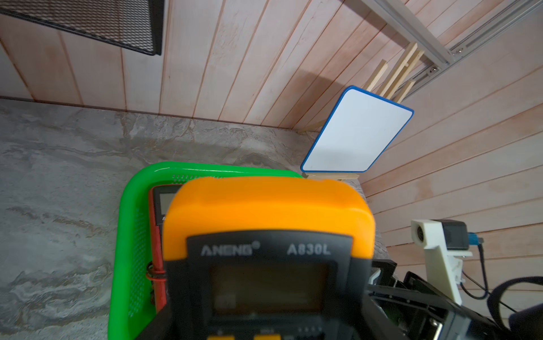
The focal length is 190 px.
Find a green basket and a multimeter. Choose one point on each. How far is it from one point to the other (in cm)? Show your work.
Green basket: at (131, 307), depth ≈ 23.6 cm
Multimeter: at (268, 242), depth ≈ 5.7 cm
Offset in the image plane ≈ 21.7 cm
Depth offset = 23.6 - 5.7 = 17.9 cm
Distance = √(offset in the image plane² + depth offset²) = √(21.7² + 17.9²) = 28.1 cm
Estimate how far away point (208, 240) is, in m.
0.05
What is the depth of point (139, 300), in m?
0.26
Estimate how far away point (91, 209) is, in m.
0.32
